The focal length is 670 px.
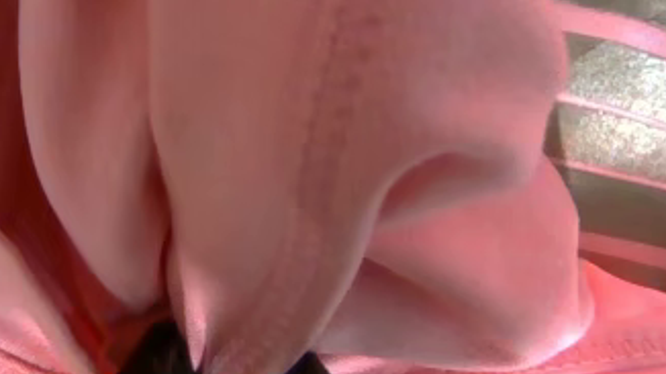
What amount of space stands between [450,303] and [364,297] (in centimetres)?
1.3

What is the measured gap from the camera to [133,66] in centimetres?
7.5

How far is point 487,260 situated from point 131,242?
51mm

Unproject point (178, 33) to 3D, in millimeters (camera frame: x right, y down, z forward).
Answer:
(-17, -17, 72)

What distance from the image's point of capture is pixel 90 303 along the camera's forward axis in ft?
0.295

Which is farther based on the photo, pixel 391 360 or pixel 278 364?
pixel 391 360

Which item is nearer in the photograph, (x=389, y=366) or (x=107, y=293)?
(x=107, y=293)

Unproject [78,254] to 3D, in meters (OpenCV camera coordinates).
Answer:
(-0.034, 0.009, 0.086)

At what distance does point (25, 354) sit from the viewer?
0.305 feet

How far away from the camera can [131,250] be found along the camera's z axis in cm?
8.5

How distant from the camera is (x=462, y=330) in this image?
10.8 cm

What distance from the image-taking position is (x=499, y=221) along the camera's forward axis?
0.102 metres

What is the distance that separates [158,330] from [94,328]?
0.010m

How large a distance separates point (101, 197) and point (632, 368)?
0.321 ft

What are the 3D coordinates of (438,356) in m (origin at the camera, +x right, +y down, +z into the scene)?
(0.016, 0.026, 0.111)

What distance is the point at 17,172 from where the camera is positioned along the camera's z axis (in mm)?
81

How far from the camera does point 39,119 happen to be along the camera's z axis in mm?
75

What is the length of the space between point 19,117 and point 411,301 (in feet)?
0.202

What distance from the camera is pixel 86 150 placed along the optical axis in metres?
0.078
